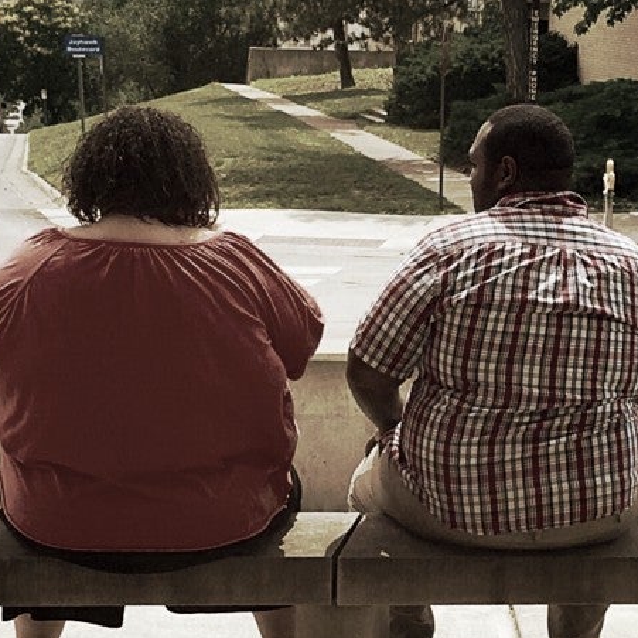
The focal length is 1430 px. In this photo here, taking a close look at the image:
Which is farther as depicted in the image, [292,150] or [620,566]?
[292,150]

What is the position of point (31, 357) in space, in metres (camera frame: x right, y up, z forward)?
(-0.58, -0.08, 2.88)

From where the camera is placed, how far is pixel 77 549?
2.98 metres

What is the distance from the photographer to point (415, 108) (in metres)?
31.3

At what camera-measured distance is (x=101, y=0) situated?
64.4 metres

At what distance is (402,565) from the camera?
3.03m

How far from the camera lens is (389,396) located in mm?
3103

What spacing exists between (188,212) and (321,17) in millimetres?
23396

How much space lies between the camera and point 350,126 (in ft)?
105

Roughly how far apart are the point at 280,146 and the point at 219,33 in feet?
89.4

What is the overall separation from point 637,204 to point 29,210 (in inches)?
381

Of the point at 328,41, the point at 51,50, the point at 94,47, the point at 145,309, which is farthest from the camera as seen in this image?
the point at 51,50

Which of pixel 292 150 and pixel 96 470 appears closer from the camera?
pixel 96 470

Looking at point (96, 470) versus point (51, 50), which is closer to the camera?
point (96, 470)

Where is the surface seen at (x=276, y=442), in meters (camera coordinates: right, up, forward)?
(-0.09, -0.26, 3.03)

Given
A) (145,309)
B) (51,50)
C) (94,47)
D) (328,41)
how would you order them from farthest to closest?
(51,50) > (328,41) > (94,47) > (145,309)

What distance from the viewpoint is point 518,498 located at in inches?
114

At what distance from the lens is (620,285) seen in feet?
9.41

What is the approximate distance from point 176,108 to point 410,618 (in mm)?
32174

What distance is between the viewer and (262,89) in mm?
41634

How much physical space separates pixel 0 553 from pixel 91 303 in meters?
0.61

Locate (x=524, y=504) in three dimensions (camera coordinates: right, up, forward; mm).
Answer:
(417, -376, 2916)

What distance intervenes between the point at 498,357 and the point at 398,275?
0.87ft
